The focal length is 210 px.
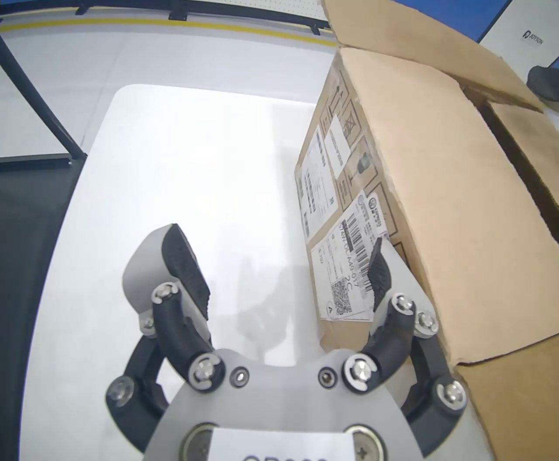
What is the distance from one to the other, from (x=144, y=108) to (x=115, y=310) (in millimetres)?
289

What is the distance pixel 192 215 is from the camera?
0.249 m

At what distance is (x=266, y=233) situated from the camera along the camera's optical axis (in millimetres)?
258

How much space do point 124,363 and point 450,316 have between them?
0.250 m

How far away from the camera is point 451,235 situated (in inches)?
4.36

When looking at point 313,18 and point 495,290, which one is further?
point 313,18

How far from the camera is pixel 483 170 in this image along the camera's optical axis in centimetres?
14.0

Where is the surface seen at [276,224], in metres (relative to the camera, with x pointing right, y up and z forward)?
(-0.011, 0.008, 0.266)

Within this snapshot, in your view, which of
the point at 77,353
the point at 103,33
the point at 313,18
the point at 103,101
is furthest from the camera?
the point at 313,18

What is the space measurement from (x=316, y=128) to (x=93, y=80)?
1.615m

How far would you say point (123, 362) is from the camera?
0.178 m

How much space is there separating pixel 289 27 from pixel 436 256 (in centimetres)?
246.0

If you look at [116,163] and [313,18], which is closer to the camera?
[116,163]

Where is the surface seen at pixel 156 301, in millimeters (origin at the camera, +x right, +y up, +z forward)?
(-46, -25, 72)

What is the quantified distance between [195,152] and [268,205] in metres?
0.130

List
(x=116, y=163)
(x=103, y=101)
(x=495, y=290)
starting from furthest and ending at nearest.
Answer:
(x=103, y=101)
(x=116, y=163)
(x=495, y=290)

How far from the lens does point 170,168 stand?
26.9cm

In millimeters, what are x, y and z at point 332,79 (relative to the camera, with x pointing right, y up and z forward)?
(42, 133, 180)

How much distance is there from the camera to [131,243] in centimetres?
22.1

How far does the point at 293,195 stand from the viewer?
0.947 feet

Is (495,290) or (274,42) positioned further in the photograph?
(274,42)

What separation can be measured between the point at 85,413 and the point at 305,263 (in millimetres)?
244

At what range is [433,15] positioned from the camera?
1702 millimetres
